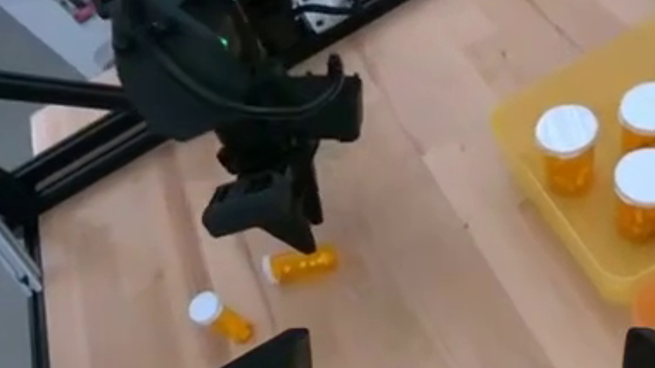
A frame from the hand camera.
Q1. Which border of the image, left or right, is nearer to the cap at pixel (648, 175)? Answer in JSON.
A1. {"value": "right"}

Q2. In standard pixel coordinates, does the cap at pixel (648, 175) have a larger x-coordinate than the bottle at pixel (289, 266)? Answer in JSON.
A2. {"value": "yes"}

